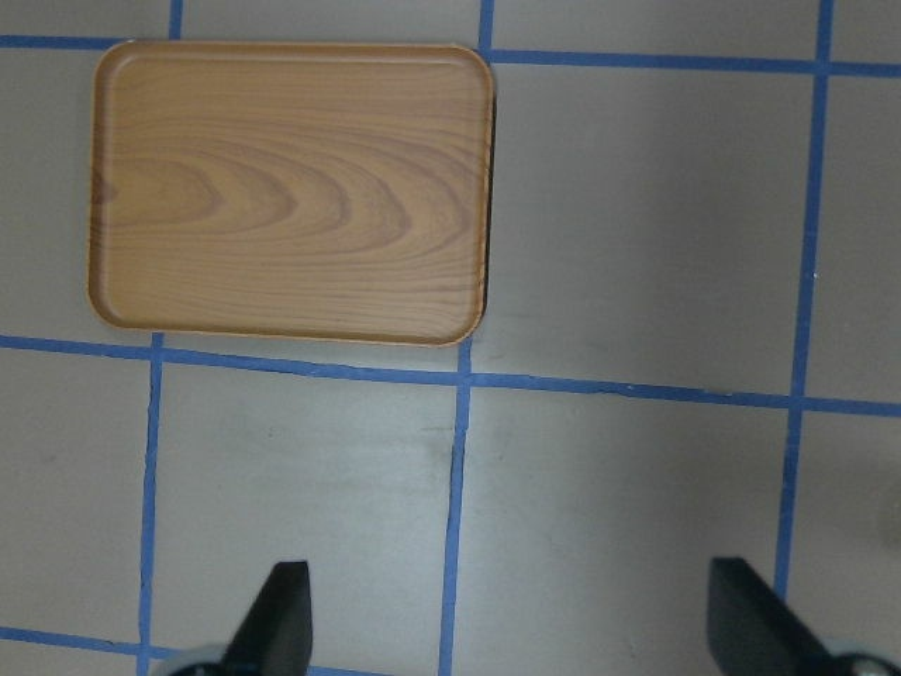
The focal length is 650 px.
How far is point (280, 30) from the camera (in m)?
0.494
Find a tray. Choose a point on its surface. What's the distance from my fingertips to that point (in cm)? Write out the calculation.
Where the fingertips would meet: pixel (504, 574), depth ≈ 16.0 cm
Tray: pixel (292, 190), depth ≈ 49.4 cm
Forward = object depth − fingertip depth = 49.4 − 16.0 = 33.4 cm
Right of the fingertips ≈ -13.7 cm
Down from the fingertips ≈ -16.9 cm
Distance = √(forward² + right² + down²) = √(33.4² + (-13.7)² + (-16.9)²) = 39.9 cm
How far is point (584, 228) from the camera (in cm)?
47.9
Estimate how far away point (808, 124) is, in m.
0.463
